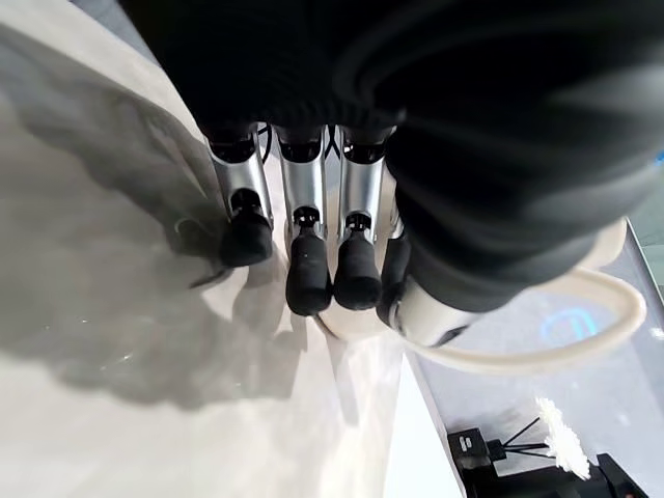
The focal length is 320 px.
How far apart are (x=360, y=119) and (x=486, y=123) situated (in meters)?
0.031

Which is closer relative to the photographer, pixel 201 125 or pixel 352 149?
pixel 201 125

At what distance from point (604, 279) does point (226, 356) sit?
173 mm

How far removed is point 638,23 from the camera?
0.128 ft

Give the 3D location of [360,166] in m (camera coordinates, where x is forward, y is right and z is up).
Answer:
(0.118, 0.008, 0.038)

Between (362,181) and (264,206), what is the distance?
0.131 ft

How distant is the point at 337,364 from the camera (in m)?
0.195

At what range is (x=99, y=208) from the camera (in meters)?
0.086

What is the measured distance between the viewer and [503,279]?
7.5 centimetres

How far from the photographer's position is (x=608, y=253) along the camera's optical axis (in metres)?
0.164

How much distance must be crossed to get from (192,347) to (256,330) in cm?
3.5

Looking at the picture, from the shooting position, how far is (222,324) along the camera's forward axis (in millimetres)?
112

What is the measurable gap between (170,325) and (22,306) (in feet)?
0.114

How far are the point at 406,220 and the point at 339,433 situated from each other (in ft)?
0.415

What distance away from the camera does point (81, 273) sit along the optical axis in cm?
7.4

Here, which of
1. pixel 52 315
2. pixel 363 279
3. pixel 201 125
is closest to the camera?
pixel 52 315

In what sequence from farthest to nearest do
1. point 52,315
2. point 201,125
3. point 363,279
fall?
point 363,279 → point 201,125 → point 52,315

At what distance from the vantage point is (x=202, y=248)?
11.7cm

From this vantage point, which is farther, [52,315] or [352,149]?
[352,149]

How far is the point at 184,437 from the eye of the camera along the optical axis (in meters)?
0.082

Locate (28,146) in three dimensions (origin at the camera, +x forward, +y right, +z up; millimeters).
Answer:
(75, -73, 29)

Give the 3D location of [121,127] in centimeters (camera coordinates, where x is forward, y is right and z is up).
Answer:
(10.7, -7.2, 4.7)
